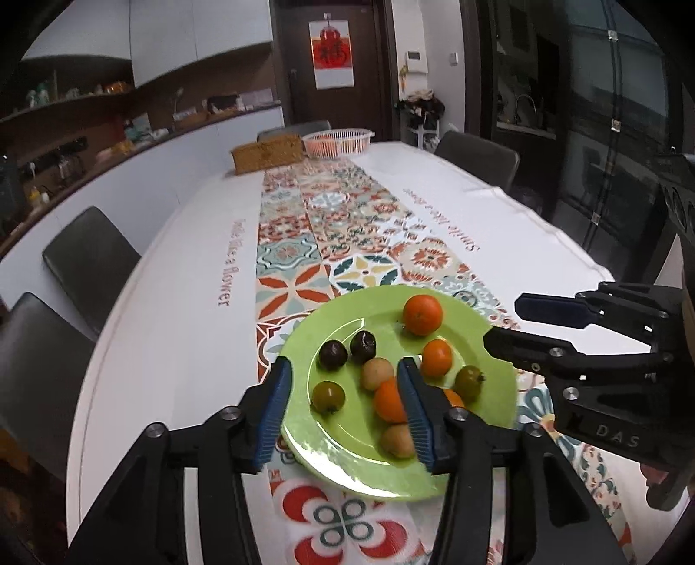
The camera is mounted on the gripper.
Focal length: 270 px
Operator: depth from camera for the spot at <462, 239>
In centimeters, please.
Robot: Its depth is about 40.4 cm.
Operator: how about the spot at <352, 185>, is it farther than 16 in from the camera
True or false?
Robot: True.
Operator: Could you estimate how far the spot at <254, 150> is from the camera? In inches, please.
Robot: 31.7 in, roughly.
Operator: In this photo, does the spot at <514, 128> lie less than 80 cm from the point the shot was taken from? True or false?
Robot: False.
